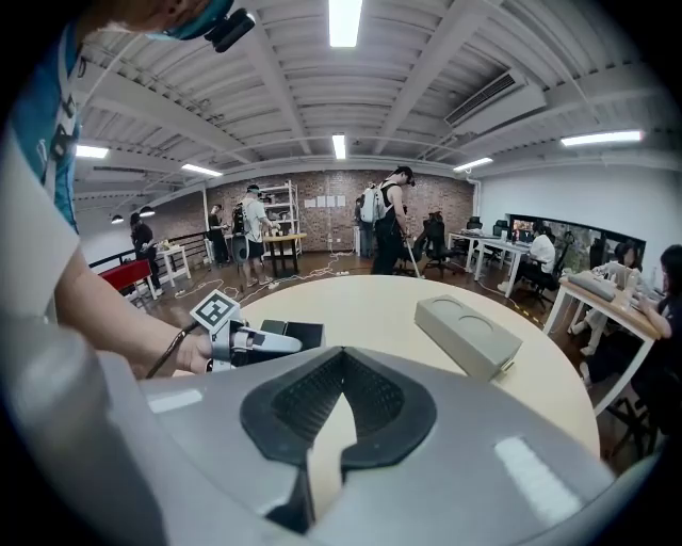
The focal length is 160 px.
Prompt: In this picture, how far from the camera is the spot at pixel (367, 160)?
(A) 5.28 m
(B) 3.71 m
(C) 7.49 m
(D) 10.64 m
Response: B

Prompt: What's the depth to the spot at pixel (416, 159)?
(A) 6.01 m
(B) 17.11 m
(C) 10.14 m
(D) 3.57 m
Response: D

Prompt: which is deeper the spot at pixel (386, 328) or the spot at pixel (429, 163)
(A) the spot at pixel (386, 328)
(B) the spot at pixel (429, 163)
Response: B

